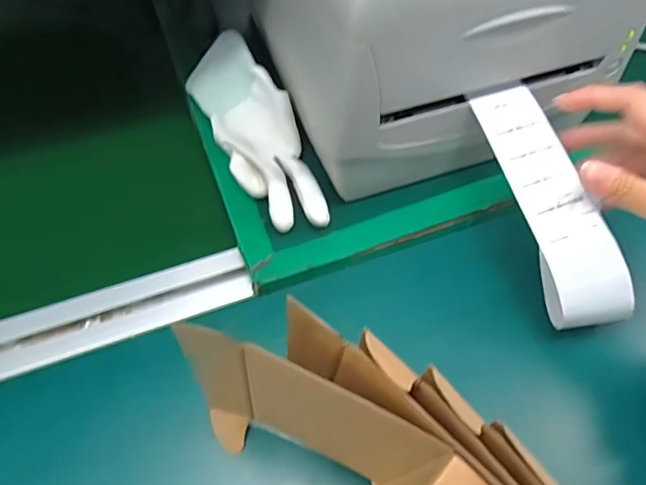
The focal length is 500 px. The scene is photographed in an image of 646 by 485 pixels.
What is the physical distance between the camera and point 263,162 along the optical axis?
0.352m

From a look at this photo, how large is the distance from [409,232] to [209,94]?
18.7 cm

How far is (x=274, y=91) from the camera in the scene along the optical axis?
1.159ft

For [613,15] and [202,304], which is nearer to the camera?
[613,15]

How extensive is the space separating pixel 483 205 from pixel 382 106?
0.113 metres

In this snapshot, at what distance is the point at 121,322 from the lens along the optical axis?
0.336 metres

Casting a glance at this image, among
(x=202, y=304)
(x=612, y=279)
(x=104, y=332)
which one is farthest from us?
(x=202, y=304)

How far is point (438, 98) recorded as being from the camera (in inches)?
12.11

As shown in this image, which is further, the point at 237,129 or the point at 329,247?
the point at 237,129

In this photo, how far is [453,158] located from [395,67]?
0.102 metres

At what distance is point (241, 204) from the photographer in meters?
0.357

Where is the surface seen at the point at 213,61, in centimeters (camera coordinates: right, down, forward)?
(-8.4, -14.0, 38.6)

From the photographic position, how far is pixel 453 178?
35.7cm

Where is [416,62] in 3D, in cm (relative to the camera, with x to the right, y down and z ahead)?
(5.2, -10.0, 27.9)

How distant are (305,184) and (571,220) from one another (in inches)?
6.67

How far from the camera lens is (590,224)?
292mm

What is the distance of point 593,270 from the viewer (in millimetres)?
290

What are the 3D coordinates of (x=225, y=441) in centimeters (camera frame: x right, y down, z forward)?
(-5.5, 11.2, 28.1)

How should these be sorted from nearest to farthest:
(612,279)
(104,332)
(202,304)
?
(612,279) < (104,332) < (202,304)

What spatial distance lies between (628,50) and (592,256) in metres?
0.143

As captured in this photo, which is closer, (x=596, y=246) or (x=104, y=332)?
(x=596, y=246)

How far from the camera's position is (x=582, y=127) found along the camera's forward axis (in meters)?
0.316

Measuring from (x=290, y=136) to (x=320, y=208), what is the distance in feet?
0.216
